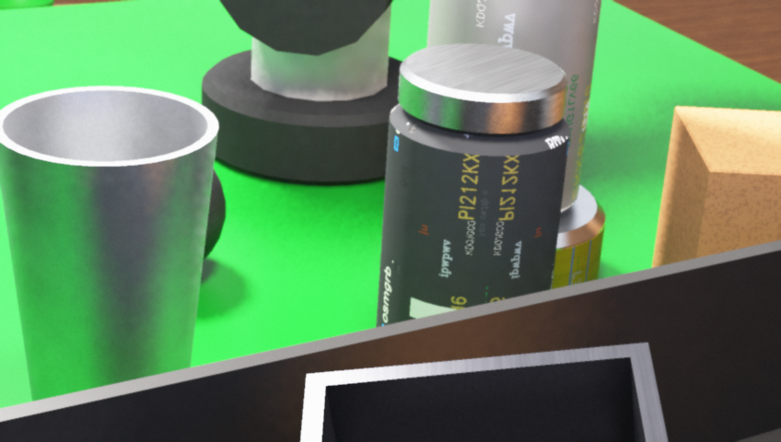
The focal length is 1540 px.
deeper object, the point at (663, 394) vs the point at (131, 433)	point at (663, 394)
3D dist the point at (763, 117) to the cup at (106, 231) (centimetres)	29.0
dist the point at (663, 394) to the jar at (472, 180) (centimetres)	9.4
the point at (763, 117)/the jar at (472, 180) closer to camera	jar at (472, 180)
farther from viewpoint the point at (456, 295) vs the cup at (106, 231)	point at (456, 295)
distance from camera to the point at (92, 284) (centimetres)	45.7
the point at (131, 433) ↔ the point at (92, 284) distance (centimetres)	7.1
